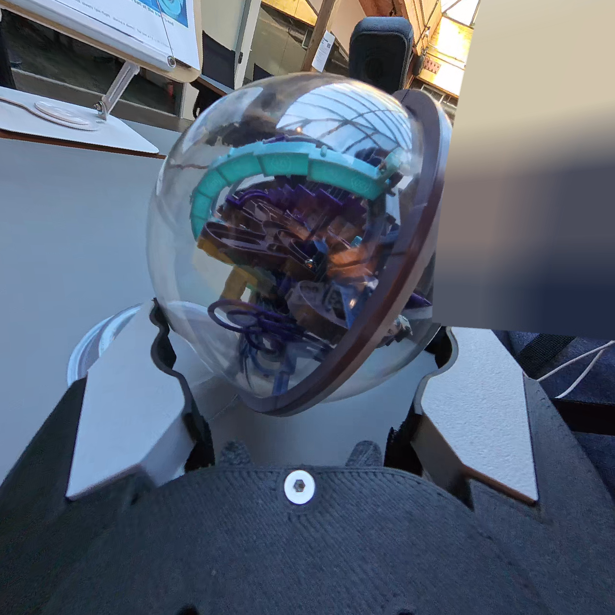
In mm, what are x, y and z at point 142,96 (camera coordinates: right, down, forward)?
(-2457, -3133, 3832)

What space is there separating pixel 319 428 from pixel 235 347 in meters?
0.132

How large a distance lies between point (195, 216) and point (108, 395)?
0.066 metres

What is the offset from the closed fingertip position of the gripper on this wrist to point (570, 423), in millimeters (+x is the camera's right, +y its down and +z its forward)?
(186, 96, 29)

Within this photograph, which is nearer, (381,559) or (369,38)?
(381,559)

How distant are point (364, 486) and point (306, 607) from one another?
0.063ft

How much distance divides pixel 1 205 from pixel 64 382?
0.662 ft

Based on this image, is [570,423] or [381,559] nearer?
[381,559]

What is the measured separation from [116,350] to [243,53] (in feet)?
20.006

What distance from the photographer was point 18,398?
0.448ft

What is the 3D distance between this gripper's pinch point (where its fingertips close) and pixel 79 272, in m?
0.195

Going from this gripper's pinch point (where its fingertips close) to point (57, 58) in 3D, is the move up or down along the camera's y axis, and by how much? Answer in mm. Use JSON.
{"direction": "up", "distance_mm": 3272}

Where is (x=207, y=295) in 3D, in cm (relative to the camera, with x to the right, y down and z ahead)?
(-3.8, -0.5, 9.9)

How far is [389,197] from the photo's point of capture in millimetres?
82

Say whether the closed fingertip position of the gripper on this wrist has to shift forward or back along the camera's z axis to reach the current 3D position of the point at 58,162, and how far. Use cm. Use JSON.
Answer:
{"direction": "forward", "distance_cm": 16.4}

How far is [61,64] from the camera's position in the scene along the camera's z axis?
3.326 metres

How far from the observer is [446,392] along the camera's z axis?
0.073 m

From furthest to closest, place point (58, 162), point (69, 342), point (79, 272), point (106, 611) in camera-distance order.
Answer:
point (58, 162) > point (79, 272) > point (69, 342) > point (106, 611)

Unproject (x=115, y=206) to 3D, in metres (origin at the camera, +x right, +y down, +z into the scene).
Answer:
(-0.223, -0.117, 0.299)

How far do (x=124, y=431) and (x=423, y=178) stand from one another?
0.107 metres

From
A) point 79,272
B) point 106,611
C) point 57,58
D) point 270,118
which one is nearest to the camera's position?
point 106,611

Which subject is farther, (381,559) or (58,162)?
(58,162)

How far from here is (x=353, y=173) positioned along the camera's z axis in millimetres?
85

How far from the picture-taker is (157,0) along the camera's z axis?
0.358 meters

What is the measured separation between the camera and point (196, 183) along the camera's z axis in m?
0.099

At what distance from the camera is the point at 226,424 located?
0.172 meters

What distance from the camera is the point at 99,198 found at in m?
0.297
